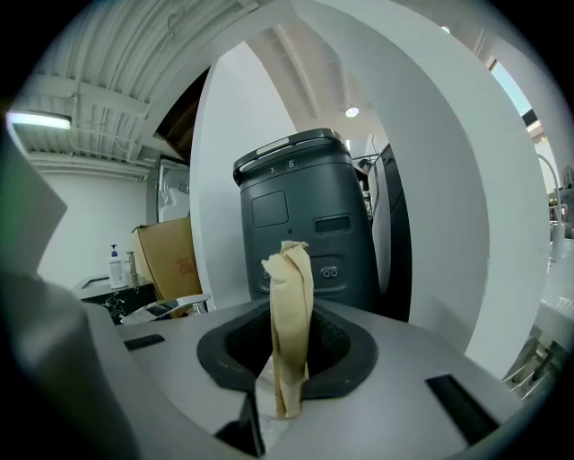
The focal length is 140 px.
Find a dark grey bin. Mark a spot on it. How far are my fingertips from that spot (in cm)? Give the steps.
Where the fingertips would meet: at (281, 295), depth ≈ 10.7 cm
Dark grey bin: at (304, 225), depth ≈ 46.3 cm
Ahead = object depth - fingertip depth = 46.3 - 10.7 = 35.6 cm
Right of the fingertips ≈ 5.7 cm
Down from the fingertips ≈ -7.3 cm
Straight-line distance = √(ahead² + right² + down²) = √(35.6² + 5.7² + (-7.3)²) = 36.8 cm
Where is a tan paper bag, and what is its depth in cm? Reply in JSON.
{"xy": [291, 314], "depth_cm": 8.3}
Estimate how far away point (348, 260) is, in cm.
42.4
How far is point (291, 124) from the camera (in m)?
2.395
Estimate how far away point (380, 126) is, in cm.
399.3
